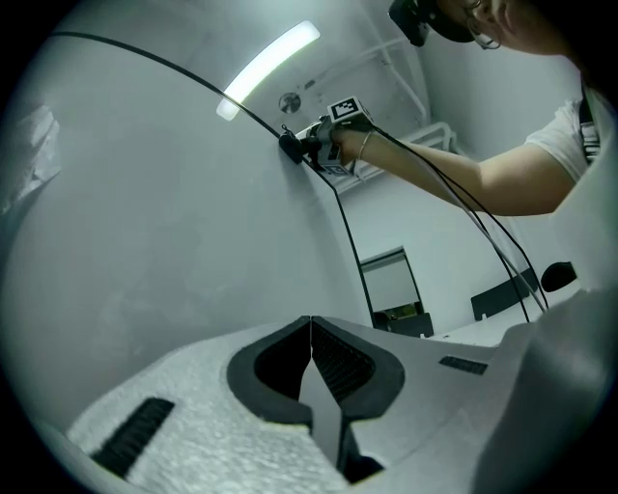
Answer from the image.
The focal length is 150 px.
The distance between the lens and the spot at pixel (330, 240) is 13.2 inches.
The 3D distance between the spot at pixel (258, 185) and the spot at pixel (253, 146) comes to 4.0 inches.
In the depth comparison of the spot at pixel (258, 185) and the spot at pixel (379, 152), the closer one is the spot at pixel (258, 185).
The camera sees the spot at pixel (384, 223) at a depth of 68.5 inches.
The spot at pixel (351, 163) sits 11.3 inches from the camera.
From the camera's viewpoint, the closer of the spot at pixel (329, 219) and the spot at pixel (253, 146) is the spot at pixel (253, 146).
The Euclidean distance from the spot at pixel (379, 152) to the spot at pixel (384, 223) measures 68.2 inches.
